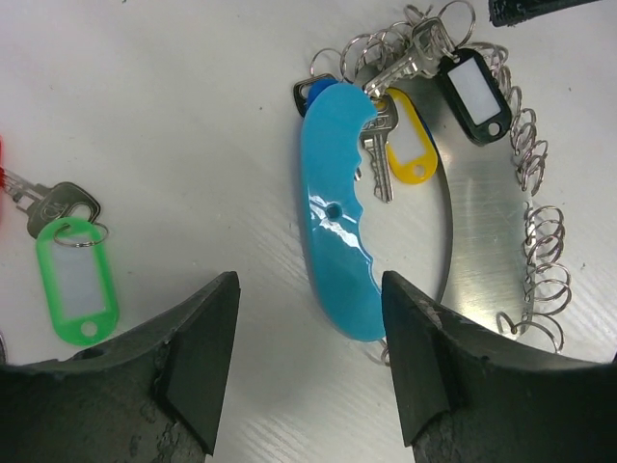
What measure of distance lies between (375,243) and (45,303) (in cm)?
13.5

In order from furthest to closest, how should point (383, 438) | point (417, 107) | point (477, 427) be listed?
point (417, 107) > point (383, 438) > point (477, 427)

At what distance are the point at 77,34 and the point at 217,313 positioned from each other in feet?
0.43

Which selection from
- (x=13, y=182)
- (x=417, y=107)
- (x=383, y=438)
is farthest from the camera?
(x=417, y=107)

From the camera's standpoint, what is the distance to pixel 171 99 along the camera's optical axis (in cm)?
15.9

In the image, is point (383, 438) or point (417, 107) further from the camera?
point (417, 107)

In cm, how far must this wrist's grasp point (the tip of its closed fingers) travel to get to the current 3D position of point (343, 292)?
2.2

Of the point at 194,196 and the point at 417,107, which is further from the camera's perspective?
the point at 417,107

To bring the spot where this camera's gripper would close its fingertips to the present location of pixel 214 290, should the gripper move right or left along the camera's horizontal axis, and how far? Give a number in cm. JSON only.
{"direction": "left", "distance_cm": 2.9}

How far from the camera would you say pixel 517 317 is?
19.3cm

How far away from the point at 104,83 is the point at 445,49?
0.16 m

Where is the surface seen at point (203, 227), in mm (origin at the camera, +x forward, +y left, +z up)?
(156, 46, 2)

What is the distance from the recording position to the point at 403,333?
4.36 inches

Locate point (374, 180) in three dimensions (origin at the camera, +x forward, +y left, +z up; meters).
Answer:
(0.180, -0.029, 0.024)

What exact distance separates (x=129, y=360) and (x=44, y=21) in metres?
0.15

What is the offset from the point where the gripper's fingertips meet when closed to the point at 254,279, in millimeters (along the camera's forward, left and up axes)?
(10, 23, -1)

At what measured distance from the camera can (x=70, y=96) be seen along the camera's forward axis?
0.15m

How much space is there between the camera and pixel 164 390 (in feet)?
0.24

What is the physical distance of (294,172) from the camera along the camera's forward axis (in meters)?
0.17

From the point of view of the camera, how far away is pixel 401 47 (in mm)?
185

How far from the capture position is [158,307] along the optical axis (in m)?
0.15

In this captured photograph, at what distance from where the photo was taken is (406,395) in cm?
10.9

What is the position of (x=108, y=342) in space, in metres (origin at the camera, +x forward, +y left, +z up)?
(0.082, 0.045, -0.025)

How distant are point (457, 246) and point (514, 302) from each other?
0.04 metres

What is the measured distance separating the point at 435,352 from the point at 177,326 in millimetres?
60

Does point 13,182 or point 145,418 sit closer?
point 145,418

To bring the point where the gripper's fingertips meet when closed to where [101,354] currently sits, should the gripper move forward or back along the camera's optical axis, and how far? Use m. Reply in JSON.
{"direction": "back", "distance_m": 0.077}
